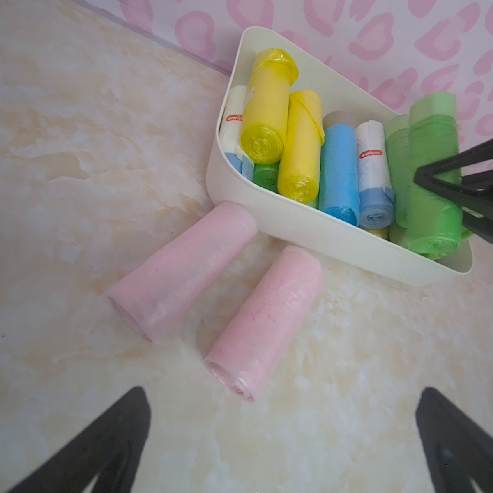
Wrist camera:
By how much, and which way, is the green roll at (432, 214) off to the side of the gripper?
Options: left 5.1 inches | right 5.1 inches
right 5.1 inches
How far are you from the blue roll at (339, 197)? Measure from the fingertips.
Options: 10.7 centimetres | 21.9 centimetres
21.9 centimetres
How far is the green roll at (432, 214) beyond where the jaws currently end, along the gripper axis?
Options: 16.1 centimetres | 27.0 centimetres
16.1 centimetres
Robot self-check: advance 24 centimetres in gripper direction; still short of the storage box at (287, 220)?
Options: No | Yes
No
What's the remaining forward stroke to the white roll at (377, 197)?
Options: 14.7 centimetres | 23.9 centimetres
23.9 centimetres
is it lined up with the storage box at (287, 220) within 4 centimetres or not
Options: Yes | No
Yes
